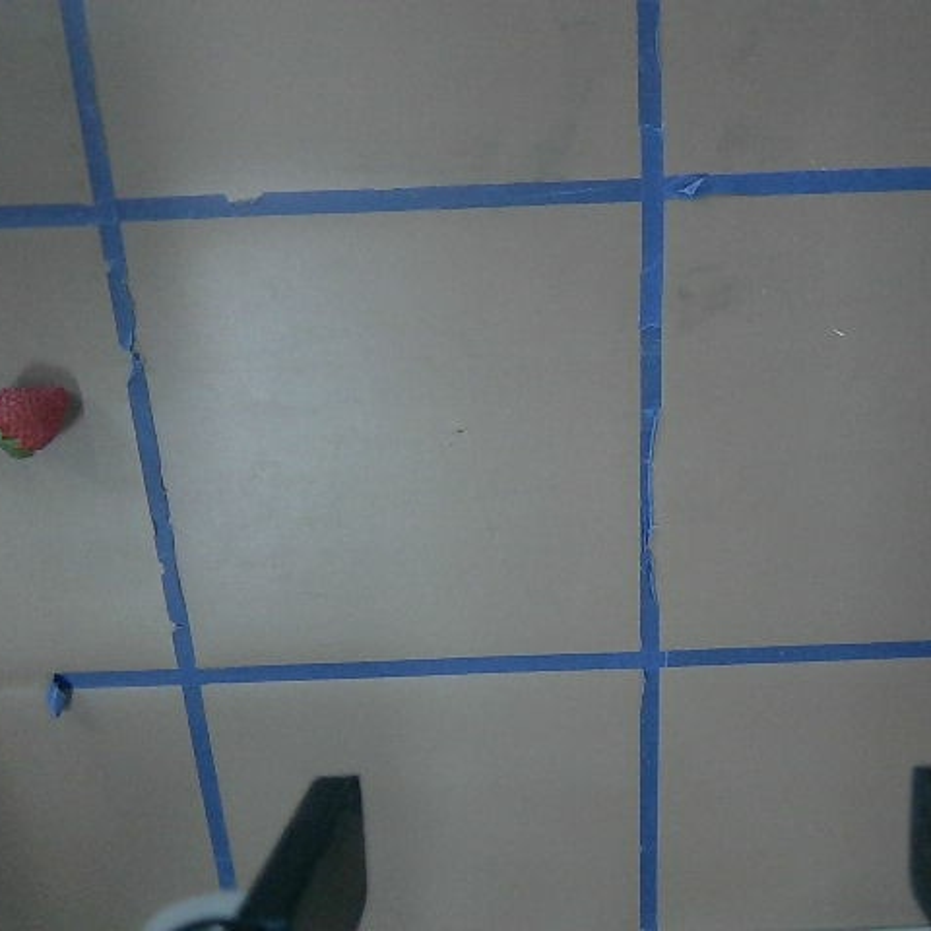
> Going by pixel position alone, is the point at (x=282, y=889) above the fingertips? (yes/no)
No.
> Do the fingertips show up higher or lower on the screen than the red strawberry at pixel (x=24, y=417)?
Lower.
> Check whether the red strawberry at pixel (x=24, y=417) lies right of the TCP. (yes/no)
No.
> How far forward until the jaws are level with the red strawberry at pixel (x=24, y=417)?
244 mm.
